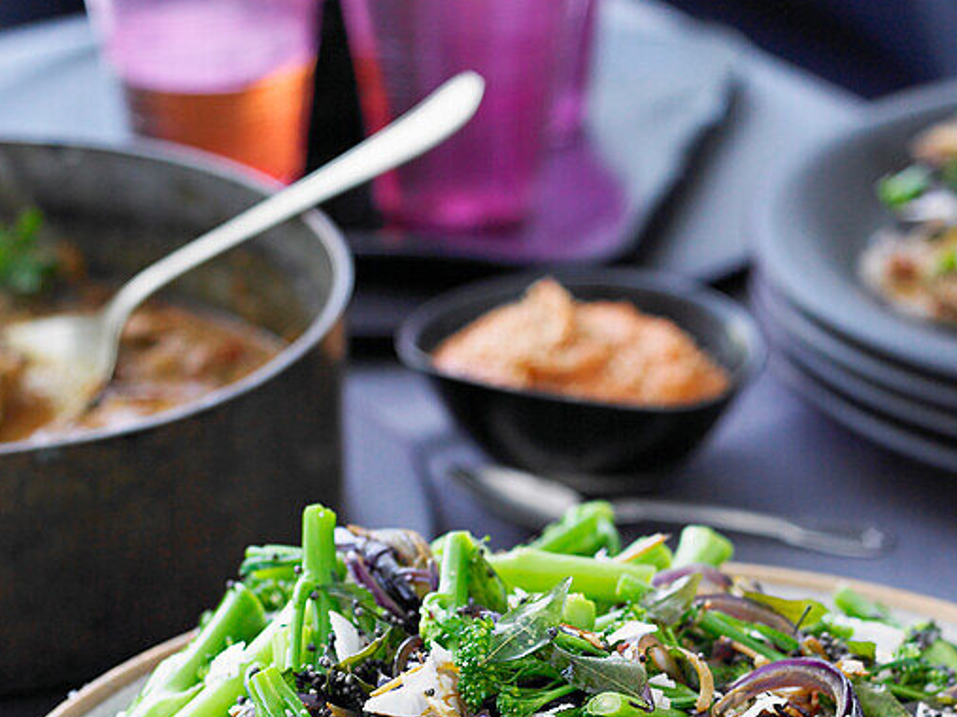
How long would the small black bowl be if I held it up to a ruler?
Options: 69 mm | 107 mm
107 mm
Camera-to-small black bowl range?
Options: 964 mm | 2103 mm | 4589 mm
964 mm
